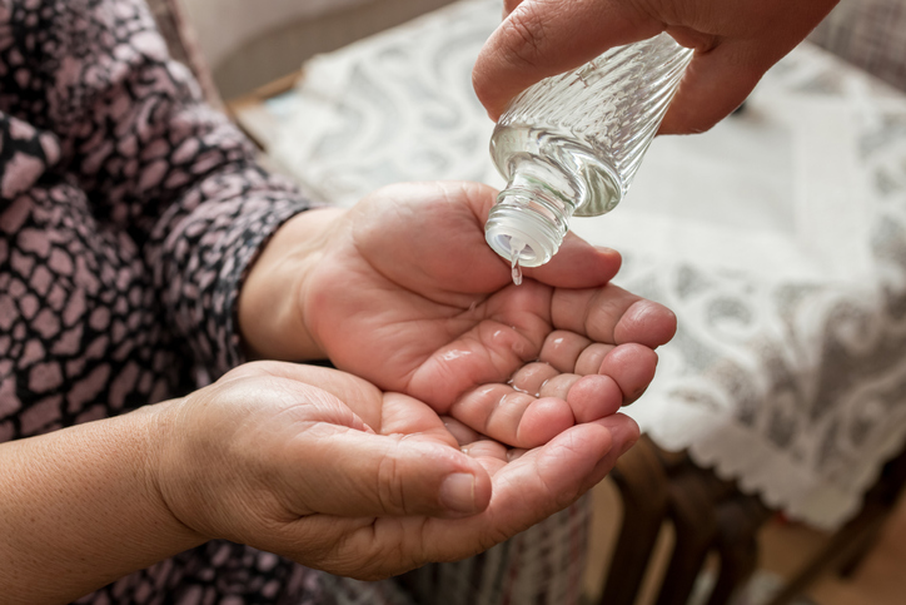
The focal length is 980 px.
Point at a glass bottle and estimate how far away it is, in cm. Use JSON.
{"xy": [577, 144], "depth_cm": 31.9}
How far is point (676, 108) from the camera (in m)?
0.323
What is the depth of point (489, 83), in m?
0.301
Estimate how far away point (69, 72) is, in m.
0.430
